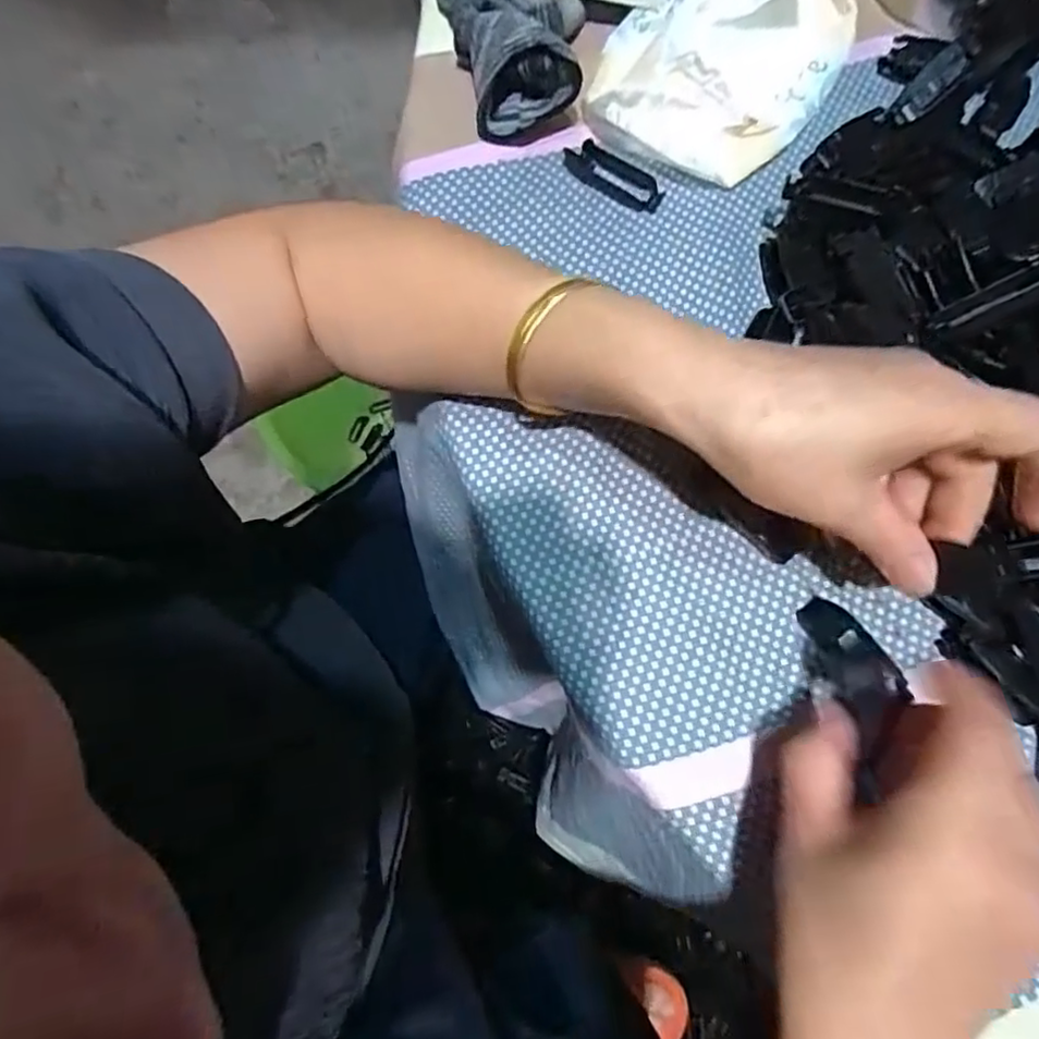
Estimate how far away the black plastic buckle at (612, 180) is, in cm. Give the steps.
Endpoints: (564, 148), (659, 205)
Actual size ~ 5.8 cm
Size in the image = sqrt((659 - 564)**2 + (205 - 148)**2) = 111 px
Focal length ~ 680 px
Distance from the camera = focal length * actual size / size in the image = 680 * 5.8 / 111 = 35.5 cm
